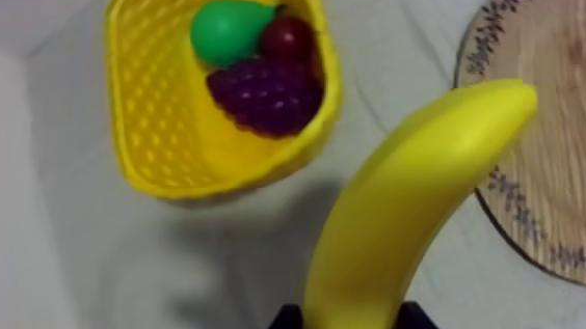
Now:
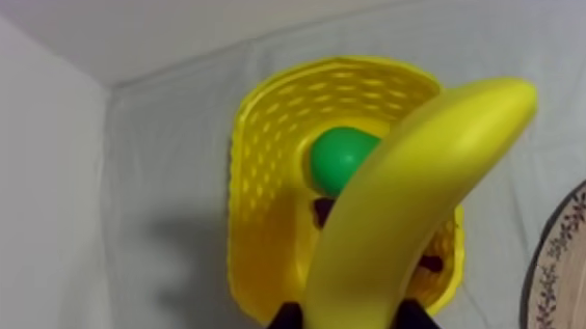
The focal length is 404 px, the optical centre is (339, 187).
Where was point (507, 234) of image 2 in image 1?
[417, 62]
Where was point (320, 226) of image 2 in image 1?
[216, 102]
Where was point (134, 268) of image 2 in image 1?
[72, 208]
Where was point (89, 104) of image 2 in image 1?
[11, 74]
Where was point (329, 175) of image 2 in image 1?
[208, 46]
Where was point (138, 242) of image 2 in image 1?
[71, 182]
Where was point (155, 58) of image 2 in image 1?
[58, 12]
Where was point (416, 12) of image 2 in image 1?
out of view
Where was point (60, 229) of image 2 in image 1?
out of view
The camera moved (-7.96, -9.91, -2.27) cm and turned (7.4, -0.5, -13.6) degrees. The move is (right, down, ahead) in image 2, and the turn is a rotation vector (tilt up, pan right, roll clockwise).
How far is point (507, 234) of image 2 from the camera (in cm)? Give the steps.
In image 1: (417, 62)
Lens distortion: too large to triangulate
Estimated depth ≈ 39.4 cm
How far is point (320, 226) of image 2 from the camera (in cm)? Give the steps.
In image 1: (216, 102)
Lens distortion: too large to triangulate
Estimated depth ≈ 40.3 cm
